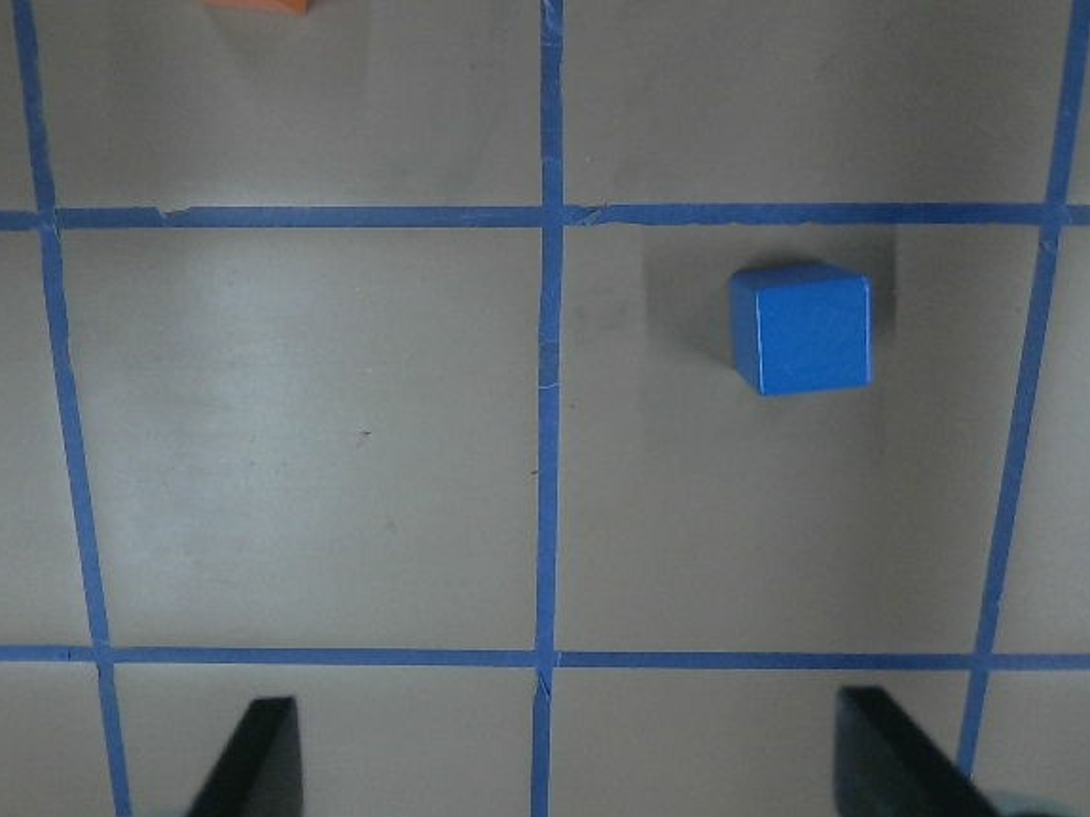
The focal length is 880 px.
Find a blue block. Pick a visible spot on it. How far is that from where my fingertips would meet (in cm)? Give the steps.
Where the fingertips would meet: at (562, 714), depth ≈ 16.0 cm
Blue block: at (802, 317), depth ≈ 38.1 cm
Forward = object depth − fingertip depth = 38.1 − 16.0 = 22.1 cm
Right of the fingertips ≈ 12.1 cm
Down from the fingertips ≈ -9.2 cm
Total distance = √(forward² + right² + down²) = √(22.1² + 12.1² + (-9.2)²) = 26.8 cm
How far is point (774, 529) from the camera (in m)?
0.46
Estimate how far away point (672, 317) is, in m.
0.43
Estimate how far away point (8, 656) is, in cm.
49.2
